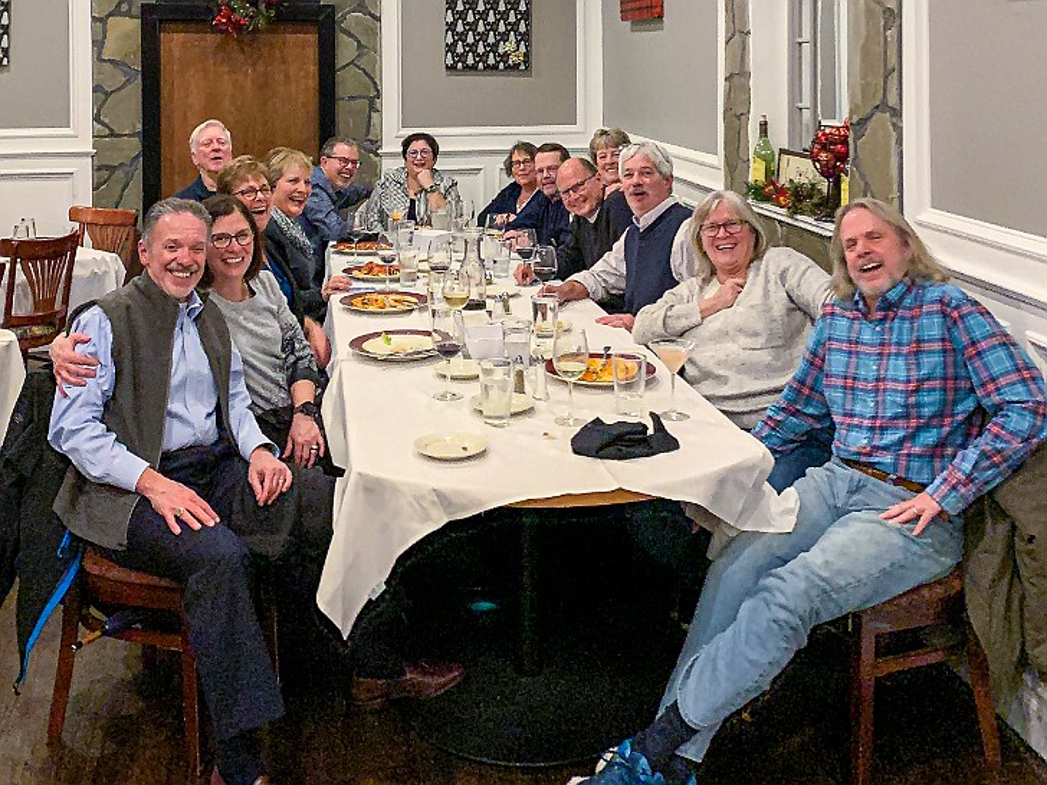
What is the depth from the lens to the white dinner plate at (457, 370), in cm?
287.5
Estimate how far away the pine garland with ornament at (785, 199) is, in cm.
418.4
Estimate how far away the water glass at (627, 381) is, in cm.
252.0
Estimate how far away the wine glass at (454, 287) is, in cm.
338.7
